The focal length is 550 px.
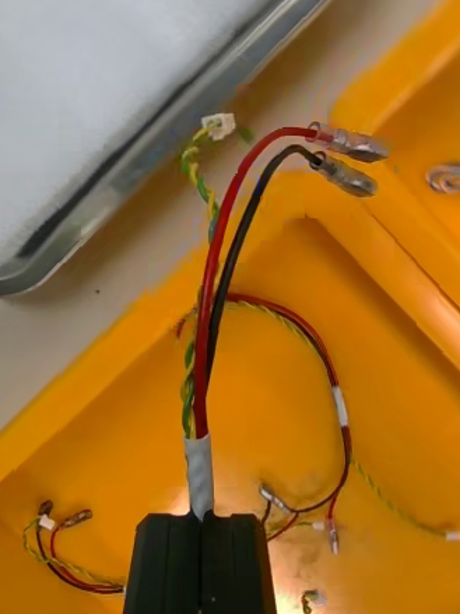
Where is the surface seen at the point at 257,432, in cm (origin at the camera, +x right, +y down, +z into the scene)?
(1.5, 6.8, 30.9)

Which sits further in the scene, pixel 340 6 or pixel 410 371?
pixel 410 371

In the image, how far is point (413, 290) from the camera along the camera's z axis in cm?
20.9

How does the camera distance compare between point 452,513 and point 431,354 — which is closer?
point 431,354

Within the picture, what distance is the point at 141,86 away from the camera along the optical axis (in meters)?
0.241

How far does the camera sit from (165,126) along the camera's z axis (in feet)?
0.733

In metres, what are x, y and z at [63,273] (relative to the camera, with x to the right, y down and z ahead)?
(-0.087, -0.018, 0.286)

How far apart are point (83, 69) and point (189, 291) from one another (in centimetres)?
11.7

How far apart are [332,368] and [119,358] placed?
0.384 ft

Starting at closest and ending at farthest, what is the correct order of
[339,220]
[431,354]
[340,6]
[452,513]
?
[339,220]
[340,6]
[431,354]
[452,513]

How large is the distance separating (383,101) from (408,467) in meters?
0.209

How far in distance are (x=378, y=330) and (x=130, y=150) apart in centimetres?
15.1

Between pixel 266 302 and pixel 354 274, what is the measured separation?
0.045 m

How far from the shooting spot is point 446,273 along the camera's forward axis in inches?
8.12

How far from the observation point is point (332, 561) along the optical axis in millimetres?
340

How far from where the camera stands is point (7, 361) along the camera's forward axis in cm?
30.7

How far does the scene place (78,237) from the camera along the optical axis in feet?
0.799

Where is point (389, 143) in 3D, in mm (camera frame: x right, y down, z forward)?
(73, -75, 250)

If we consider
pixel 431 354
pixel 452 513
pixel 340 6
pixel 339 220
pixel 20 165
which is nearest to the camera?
pixel 339 220

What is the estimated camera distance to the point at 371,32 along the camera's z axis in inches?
9.29

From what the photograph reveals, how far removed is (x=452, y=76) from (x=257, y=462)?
21.9 cm

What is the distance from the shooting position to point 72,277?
0.940 ft

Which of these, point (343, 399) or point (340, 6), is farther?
point (343, 399)
